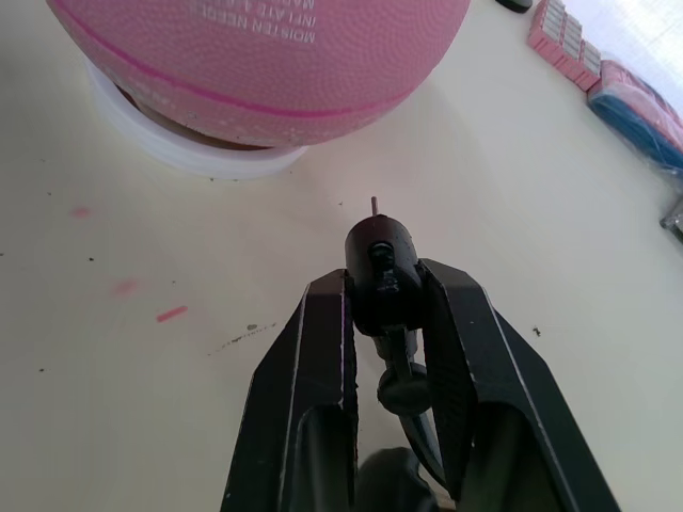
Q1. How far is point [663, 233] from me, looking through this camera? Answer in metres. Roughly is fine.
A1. 0.46 m

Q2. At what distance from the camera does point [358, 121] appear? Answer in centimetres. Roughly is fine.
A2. 16 cm

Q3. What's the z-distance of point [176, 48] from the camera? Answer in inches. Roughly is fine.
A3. 5 in

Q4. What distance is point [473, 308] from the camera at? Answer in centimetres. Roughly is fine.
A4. 7 cm

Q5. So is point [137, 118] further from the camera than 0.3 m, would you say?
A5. No

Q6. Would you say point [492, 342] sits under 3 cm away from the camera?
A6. No

